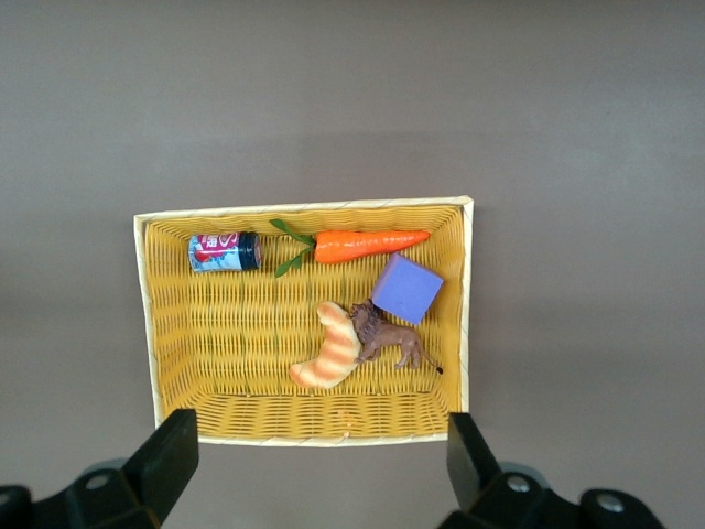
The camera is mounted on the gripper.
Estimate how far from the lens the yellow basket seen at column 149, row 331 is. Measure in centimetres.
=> Approximately 51.2 centimetres.
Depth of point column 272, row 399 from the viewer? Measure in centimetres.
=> Approximately 56.8 centimetres.
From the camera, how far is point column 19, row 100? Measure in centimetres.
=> Approximately 54.2 centimetres.
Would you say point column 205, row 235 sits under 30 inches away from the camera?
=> Yes.
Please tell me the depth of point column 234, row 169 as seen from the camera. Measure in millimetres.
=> Approximately 543 millimetres.
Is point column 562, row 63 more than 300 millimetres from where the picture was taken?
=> Yes.
